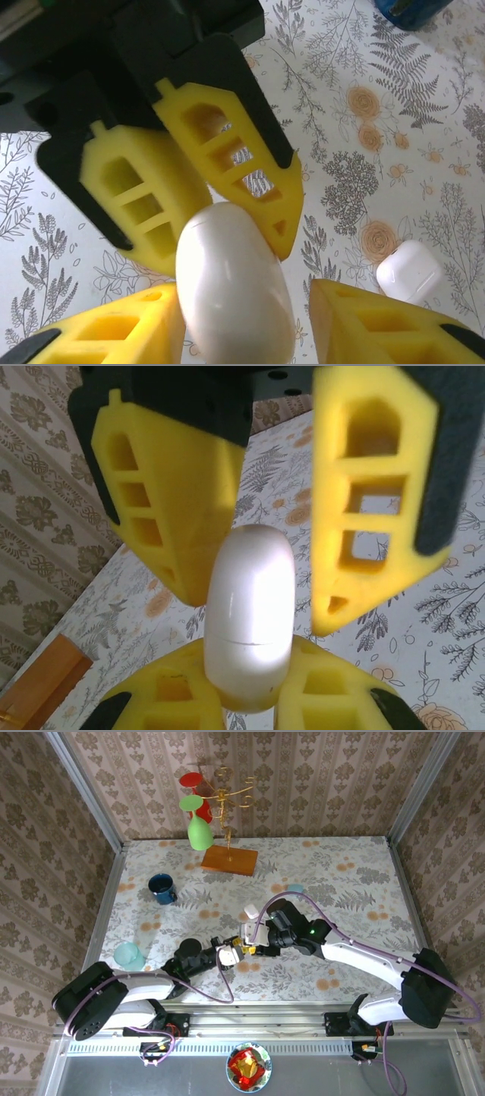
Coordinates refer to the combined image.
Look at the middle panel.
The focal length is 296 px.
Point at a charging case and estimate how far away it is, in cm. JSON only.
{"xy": [250, 625], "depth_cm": 6.0}
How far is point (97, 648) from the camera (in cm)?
40.2
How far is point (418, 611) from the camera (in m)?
0.21
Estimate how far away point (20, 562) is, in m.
0.52
